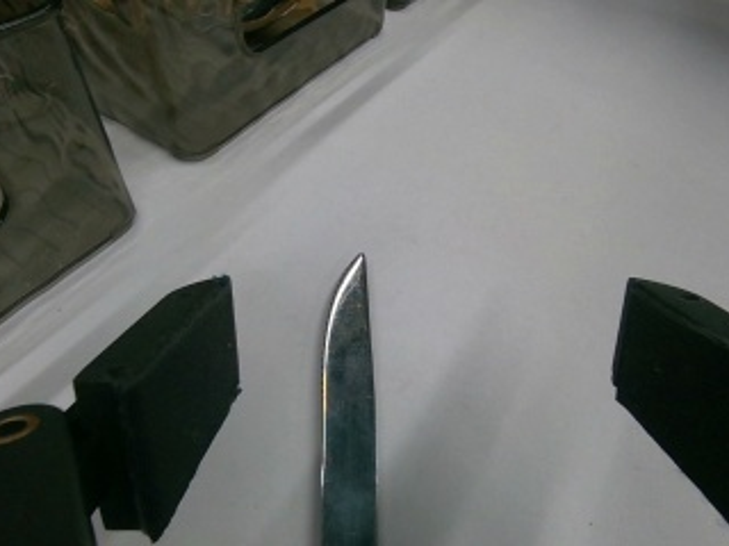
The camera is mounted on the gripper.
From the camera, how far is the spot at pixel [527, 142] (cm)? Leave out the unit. 22.8
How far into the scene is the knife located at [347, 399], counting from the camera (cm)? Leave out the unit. 14.5
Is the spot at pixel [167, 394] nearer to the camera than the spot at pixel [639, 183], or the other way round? spot at pixel [167, 394]
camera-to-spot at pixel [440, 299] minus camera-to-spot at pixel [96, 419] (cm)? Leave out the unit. 10.6
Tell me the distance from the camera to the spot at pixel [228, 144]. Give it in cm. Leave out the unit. 20.9
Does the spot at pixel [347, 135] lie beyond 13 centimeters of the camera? Yes.
